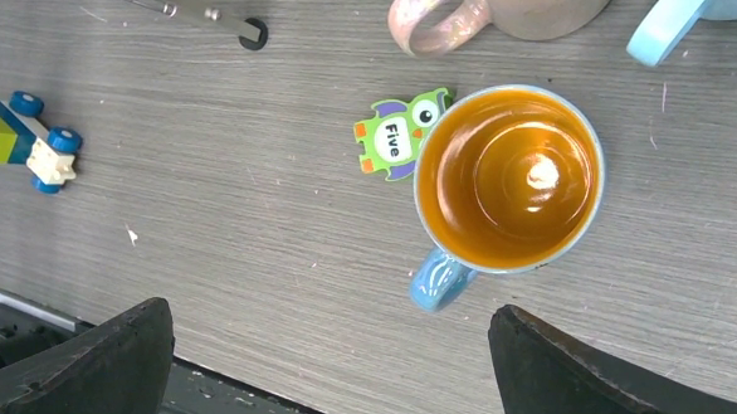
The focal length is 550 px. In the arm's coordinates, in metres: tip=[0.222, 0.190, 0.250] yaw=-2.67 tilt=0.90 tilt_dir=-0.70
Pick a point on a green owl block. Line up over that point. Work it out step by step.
Green owl block: at (393, 134)
Going straight down, the gripper lands at: (455, 266)
Error right in the image ≈ -0.063 m
Error up in the image ≈ 0.079 m
Image right, in the arm's axes = (cos(yaw), sin(yaw)) = (cos(-2.67), sin(-2.67)) = (-0.891, -0.454)
Image up, in the arm's axes = (-sin(yaw), cos(yaw)) = (0.454, -0.891)
Move = error right × image right + error up × image up = -0.063 × (-0.891, -0.454) + 0.079 × (0.454, -0.891) = (0.092, -0.042) m
New position = tip + move = (0.222, 0.190) + (0.092, -0.042) = (0.314, 0.148) m
Distance to move = √(0.092² + (-0.042)²) = 0.101 m
Lined up already (within 0.02 m)? 0.101 ≥ 0.02, so no
